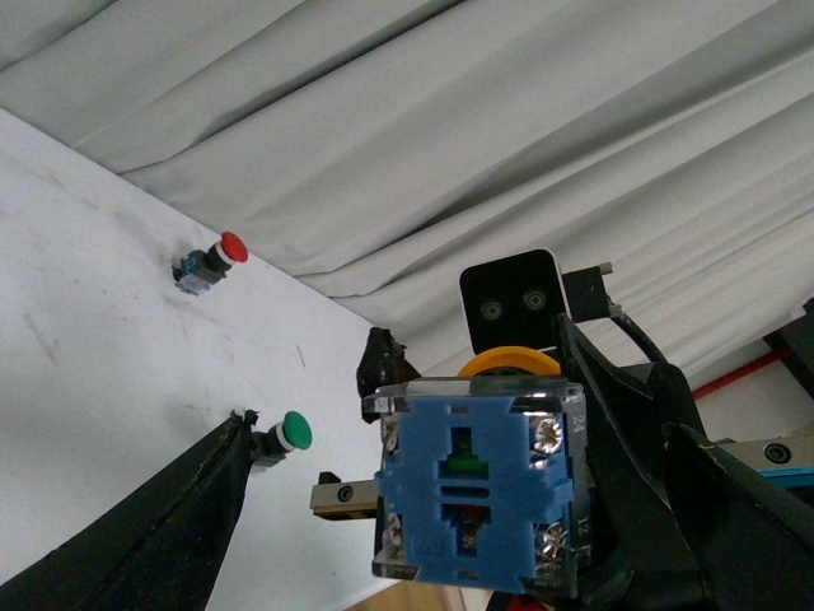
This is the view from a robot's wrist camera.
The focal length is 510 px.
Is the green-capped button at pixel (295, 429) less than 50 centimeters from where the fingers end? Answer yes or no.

yes

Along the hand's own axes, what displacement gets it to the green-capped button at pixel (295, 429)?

left 11.1 centimeters / down 25.4 centimeters / forward 26.9 centimeters

